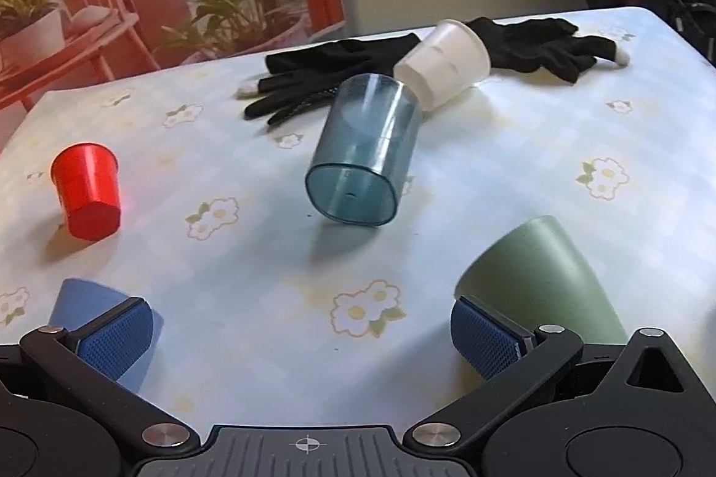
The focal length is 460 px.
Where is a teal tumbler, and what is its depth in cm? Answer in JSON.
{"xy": [355, 177], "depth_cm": 28.7}
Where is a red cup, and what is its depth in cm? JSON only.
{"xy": [85, 169], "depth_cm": 36.1}
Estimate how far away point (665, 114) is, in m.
0.320
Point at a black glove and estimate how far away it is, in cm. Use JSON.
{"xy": [526, 47], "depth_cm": 40.2}
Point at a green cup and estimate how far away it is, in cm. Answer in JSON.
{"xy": [533, 277], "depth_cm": 19.3}
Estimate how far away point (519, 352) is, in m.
0.090
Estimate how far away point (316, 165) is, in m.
0.292
